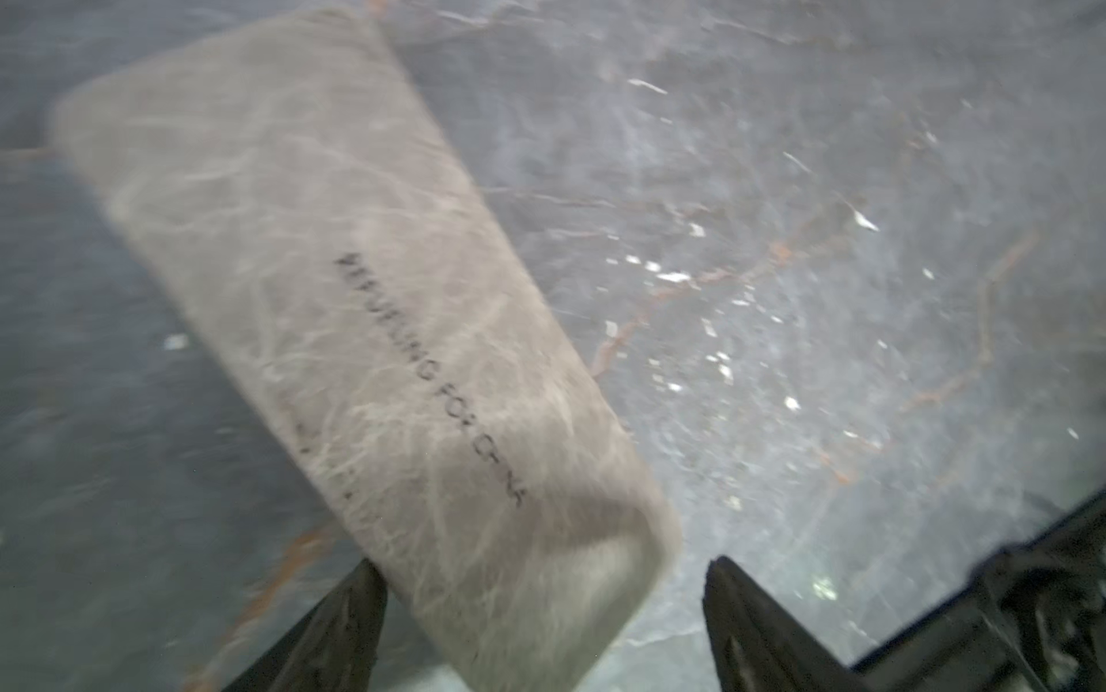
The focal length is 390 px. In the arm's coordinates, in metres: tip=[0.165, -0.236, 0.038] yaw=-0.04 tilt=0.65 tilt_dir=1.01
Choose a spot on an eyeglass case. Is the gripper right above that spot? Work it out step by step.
Eyeglass case: pixel (383, 336)
Where the gripper would land: (543, 561)
Offset right in the image ≈ -0.039 m
Offset up in the image ≈ 0.053 m
Image right, in the arm's axes = (cos(yaw), sin(yaw)) = (cos(-0.04), sin(-0.04)) = (0.999, -0.040)
Image up, in the arm's axes = (-sin(yaw), cos(yaw)) = (0.040, 0.999)
Move = offset right × image right + offset up × image up = -0.039 × (0.999, -0.040) + 0.053 × (0.040, 0.999) = (-0.037, 0.055) m
Target = tip + move = (0.165, -0.236) + (-0.037, 0.055) = (0.128, -0.181) m
Distance to move = √((-0.037)² + 0.055²) = 0.066 m
Lined up (within 0.02 m)? 0.066 ≥ 0.02, so no
